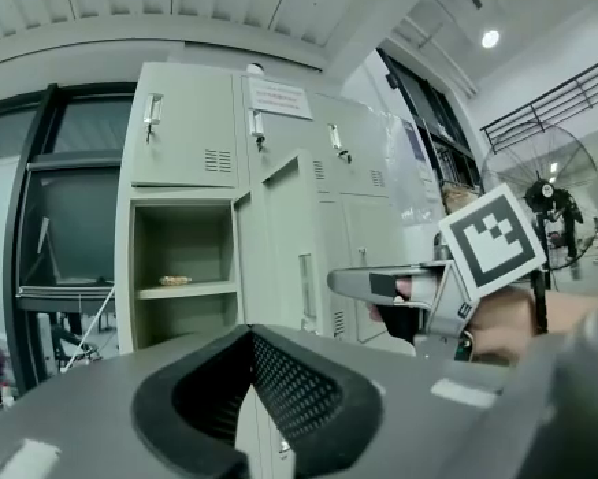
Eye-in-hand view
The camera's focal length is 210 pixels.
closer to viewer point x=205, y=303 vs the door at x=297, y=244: door at x=297, y=244
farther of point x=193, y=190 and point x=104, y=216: point x=104, y=216
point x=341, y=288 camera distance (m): 0.220
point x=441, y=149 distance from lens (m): 2.990
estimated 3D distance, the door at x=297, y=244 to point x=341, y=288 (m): 0.097
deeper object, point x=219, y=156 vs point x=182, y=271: point x=182, y=271
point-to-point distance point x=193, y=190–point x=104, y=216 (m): 0.998
